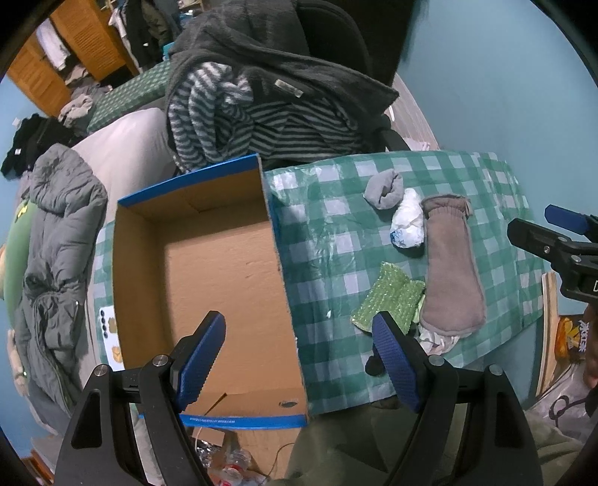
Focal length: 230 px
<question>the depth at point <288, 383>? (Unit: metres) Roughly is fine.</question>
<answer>Its depth is about 0.30 m.</answer>
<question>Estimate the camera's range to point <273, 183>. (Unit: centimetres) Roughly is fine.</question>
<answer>The depth is 36 cm.</answer>
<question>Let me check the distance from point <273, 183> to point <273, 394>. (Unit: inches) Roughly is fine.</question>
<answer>About 13 in.</answer>
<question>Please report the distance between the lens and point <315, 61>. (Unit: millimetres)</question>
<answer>336 mm, roughly.</answer>
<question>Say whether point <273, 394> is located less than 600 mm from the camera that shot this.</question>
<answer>Yes.</answer>
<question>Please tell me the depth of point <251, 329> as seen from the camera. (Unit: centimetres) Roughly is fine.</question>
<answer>About 31 cm from the camera.</answer>
